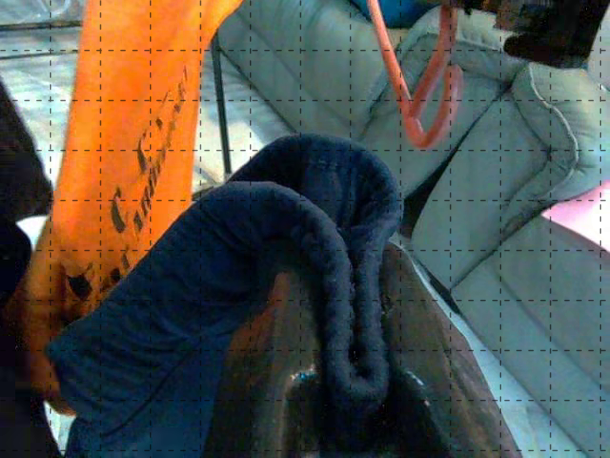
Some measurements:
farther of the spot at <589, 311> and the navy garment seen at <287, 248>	The spot at <589, 311>.
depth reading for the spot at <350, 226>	4 inches.
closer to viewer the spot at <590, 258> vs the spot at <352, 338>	The spot at <352, 338>.
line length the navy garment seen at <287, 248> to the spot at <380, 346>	1 inch.
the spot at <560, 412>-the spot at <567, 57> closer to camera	The spot at <567, 57>.
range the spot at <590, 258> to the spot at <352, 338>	28 inches.
